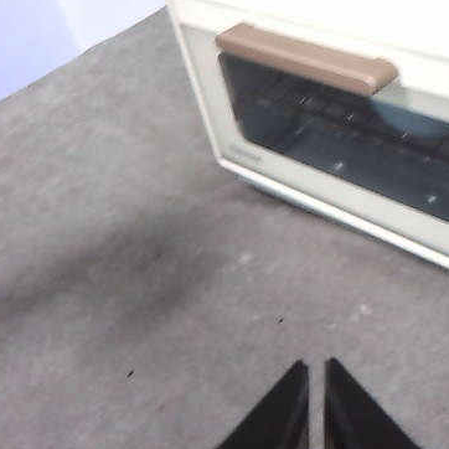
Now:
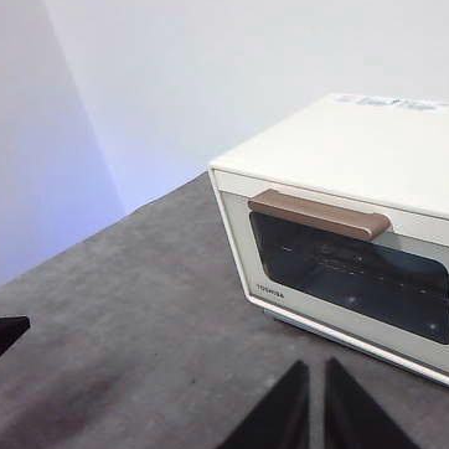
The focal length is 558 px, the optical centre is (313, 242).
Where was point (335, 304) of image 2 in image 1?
[320, 171]
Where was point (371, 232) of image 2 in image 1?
[373, 84]
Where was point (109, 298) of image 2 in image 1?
[59, 156]
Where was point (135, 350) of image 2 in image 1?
[91, 217]
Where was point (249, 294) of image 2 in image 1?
[221, 156]
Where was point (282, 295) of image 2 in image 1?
[258, 159]
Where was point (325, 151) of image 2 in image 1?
out of view
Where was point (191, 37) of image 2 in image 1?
out of view
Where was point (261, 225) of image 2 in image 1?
[232, 71]
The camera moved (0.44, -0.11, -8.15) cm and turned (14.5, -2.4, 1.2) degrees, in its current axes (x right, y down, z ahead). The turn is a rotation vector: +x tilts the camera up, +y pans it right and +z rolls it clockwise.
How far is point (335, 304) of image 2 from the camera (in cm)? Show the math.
Same point in image 1: (320, 171)
Lens distortion: small
Without the rotation = (320, 171) rotated by (-14.5, 2.4, -1.2) degrees = (344, 313)
Parallax in x = 344 − 335 = 9 px, too small to triangulate
Estimated depth ≈ 54.8 cm
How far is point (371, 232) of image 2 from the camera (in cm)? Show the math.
Same point in image 1: (373, 84)
Lens distortion: small
Without the rotation = (373, 84) rotated by (-14.5, 2.4, -1.2) degrees = (392, 227)
Parallax in x = 392 − 371 = 21 px
Pixels from centre = 392 − 313 = 79 px
Depth = (focal length × move right − pixels from centre × move ahead) ÷ parallax = (558 × 0.44 − 79 × (-8.15)) ÷ 21 = (245.52 − (-643.85)) ÷ 21 = 889.37 ÷ 21 = 42.4 cm
